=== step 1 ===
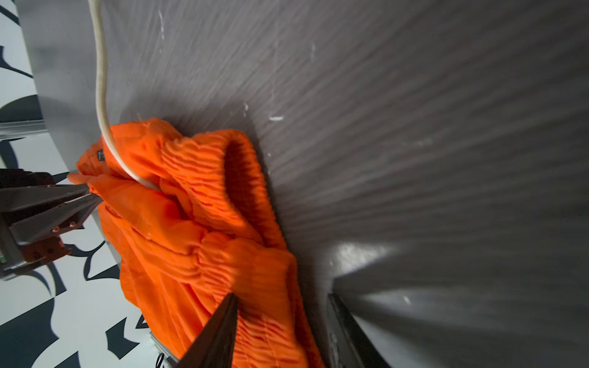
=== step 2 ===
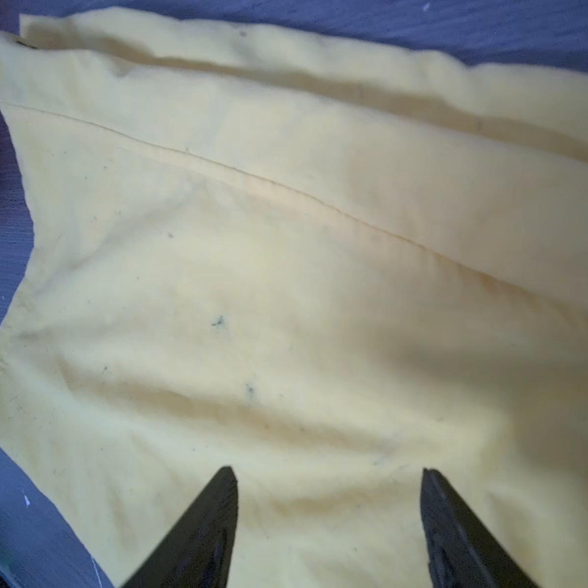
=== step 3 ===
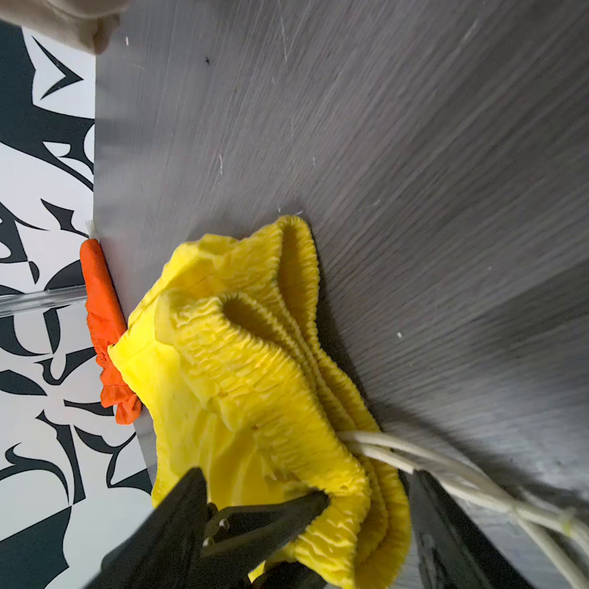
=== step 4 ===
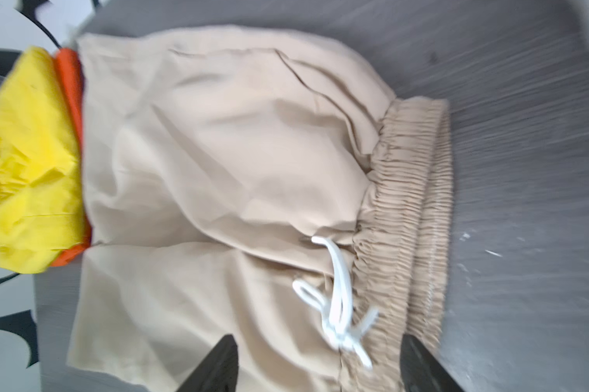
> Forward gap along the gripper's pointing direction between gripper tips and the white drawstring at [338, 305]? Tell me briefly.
5.5 centimetres along the approach axis.
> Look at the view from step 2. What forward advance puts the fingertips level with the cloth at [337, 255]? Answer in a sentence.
The cloth at [337, 255] is 6.3 centimetres ahead.
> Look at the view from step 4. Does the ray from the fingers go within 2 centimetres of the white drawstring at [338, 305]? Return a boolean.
False
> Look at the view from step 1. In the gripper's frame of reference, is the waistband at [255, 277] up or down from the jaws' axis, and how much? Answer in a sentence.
Nudge it 1.4 centimetres up.
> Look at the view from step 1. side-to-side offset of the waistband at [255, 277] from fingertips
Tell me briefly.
Best guess: 1.0 centimetres to the left.
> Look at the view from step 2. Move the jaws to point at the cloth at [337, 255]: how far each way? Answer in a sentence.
0.5 centimetres to the right and 4.2 centimetres up should do it.
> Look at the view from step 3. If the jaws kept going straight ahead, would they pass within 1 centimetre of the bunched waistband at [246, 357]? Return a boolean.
False
